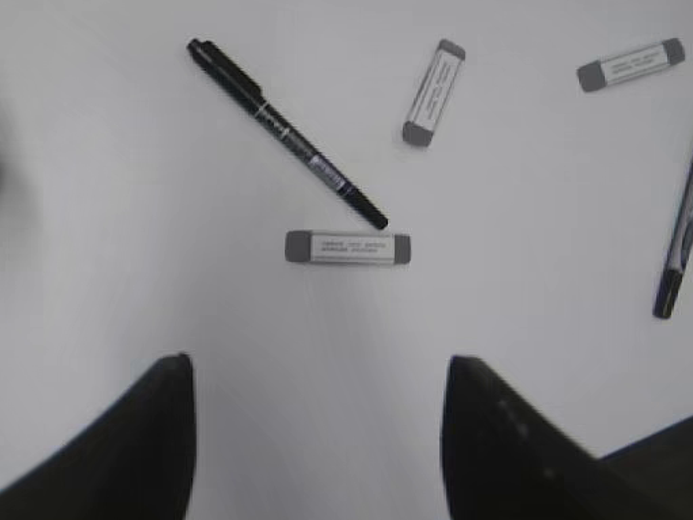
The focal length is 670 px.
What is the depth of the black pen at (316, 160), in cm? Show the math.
Actual size ≈ 13.7 cm
Endpoints: (193, 41), (384, 226)
Apparent size = sqrt((384 - 193)^2 + (226 - 41)^2) = 266 px
Depth = focal length * actual size / apparent size = 670 * 13.7 / 266 = 34.5 cm
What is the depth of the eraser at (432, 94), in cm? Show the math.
Actual size ≈ 6.1 cm
Endpoints: (412, 145), (453, 44)
Apparent size = sqrt((453 - 412)^2 + (145 - 44)^2) = 109 px
Depth = focal length * actual size / apparent size = 670 * 6.1 / 109 = 37.5 cm
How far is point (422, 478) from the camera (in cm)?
34.9
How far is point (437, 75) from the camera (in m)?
0.36
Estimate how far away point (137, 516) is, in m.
0.09
